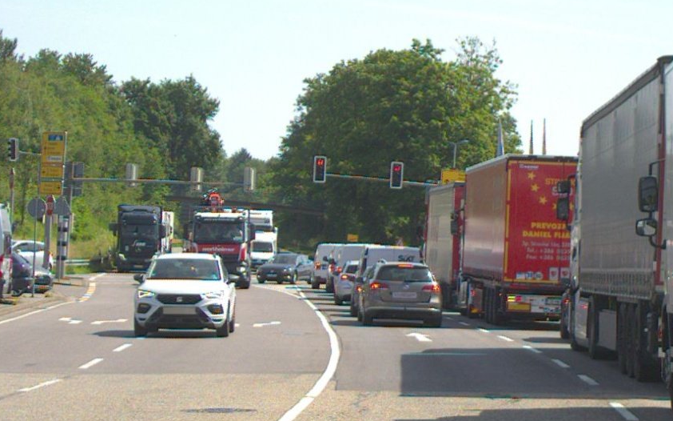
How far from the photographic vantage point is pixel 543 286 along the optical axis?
208 ft

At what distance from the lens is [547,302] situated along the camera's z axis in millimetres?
63098

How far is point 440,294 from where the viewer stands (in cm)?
6104

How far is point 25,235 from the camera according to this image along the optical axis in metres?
67.8

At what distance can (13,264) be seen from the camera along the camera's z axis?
67708mm

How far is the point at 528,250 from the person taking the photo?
205 ft
